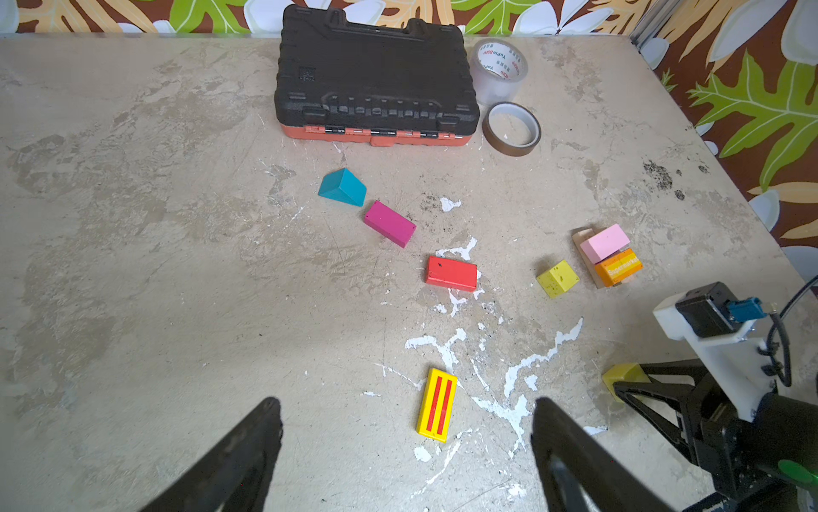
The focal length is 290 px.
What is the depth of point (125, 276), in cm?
29.6
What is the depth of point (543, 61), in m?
0.55
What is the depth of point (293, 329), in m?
0.30
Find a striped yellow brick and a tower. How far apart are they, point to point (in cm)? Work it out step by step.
Striped yellow brick: at (437, 405), depth: about 28.6 cm
Tower: at (603, 242), depth: about 37.6 cm
Difference across the image: about 27.5 cm
Depth difference = 37.6 - 28.6 = 9.0 cm
Total distance = sqrt(difference across the image^2 + depth difference^2) = sqrt(27.5^2 + 9.0^2) = 28.9 cm
